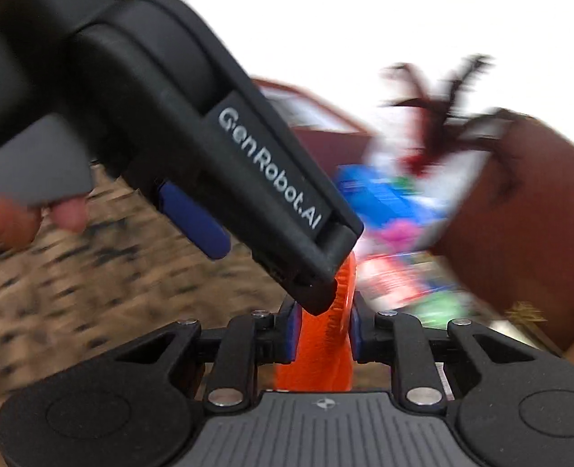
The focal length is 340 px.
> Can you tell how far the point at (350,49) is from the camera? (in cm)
around 51 cm
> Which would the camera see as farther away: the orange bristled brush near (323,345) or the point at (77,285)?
the point at (77,285)
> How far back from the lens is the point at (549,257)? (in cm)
around 33 cm
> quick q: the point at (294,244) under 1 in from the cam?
no
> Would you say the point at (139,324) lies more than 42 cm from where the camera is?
no
